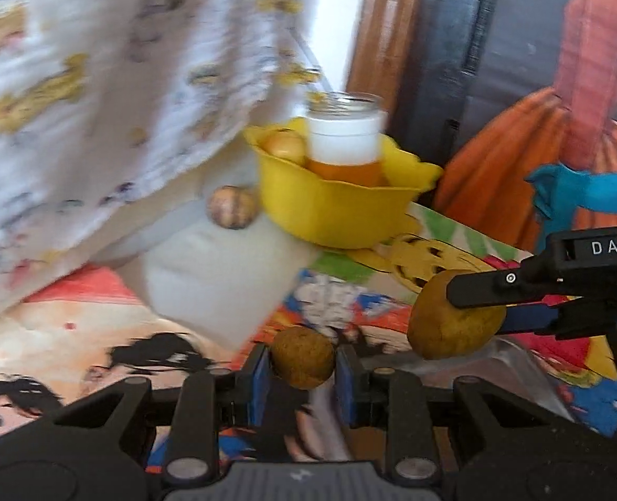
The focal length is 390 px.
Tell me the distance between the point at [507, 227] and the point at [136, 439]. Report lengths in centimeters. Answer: 80.3
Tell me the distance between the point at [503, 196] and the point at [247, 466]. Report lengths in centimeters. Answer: 77.7
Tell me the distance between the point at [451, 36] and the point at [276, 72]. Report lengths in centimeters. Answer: 42.1
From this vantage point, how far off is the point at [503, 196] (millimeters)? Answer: 707
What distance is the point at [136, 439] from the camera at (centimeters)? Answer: 7.2
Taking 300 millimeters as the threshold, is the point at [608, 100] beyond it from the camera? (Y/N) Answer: Y
